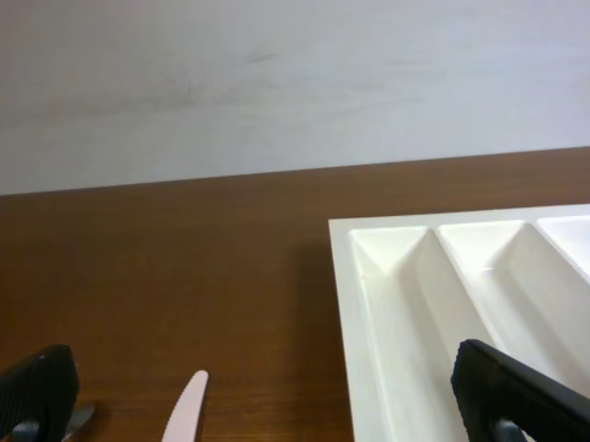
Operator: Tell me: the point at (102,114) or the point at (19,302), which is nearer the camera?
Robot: That would be the point at (19,302).
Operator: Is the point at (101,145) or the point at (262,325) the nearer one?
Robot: The point at (262,325).
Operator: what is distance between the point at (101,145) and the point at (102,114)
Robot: I'd say 1.9 in.
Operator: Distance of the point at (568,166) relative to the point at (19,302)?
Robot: 27.0 in
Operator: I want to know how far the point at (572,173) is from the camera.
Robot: It's 21.2 in away.
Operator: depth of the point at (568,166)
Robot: About 21.9 in.
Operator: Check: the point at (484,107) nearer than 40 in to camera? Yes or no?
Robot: yes
